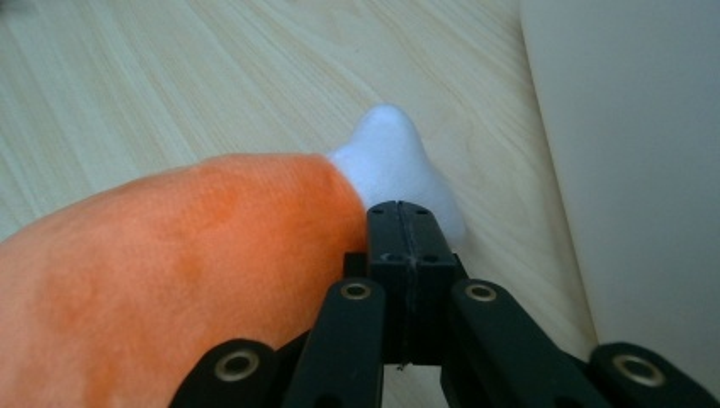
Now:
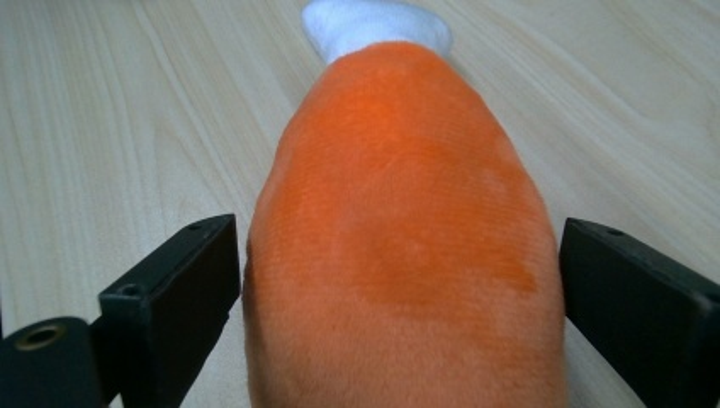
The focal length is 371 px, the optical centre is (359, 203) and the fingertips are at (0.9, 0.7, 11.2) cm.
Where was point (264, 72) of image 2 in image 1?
[89, 109]
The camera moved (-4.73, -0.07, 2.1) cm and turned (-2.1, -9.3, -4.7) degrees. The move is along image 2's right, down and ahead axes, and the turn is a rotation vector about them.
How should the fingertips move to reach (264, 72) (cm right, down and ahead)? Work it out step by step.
Match in image 1: (89, 109)
Lens distortion: small
Without the rotation = (89, 109) rotated by (2.1, 9.3, 4.7) degrees = (178, 86)
Shift in x = 178 − 264 = -86 px
Pixels from centre = 178 − 359 = -181 px
Depth = (focal length × move right − pixels from centre × move ahead) ÷ shift = (371 × (-4.73) − (-181) × 2.1) ÷ (-86) = (-1754.83 − (-380.1)) ÷ (-86) = -1374.73 ÷ (-86) = 16.0 cm
Right of the camera = (x − centre x) × depth ÷ focal length = (264 − 359) × 16.0 ÷ 371 = -4.1 cm
Down from the camera = (y − centre y) × depth ÷ focal length = (72 − 203) × 16.0 ÷ 371 = -5.6 cm
From the fingertips = (right, down, depth) − fingertips = (-4.1, -5.6, 16.0) − (0.9, 0.7, 11.2) = (-5.0, -6.3, 4.8) cm
If I closed now, would that point be between the fingertips? no
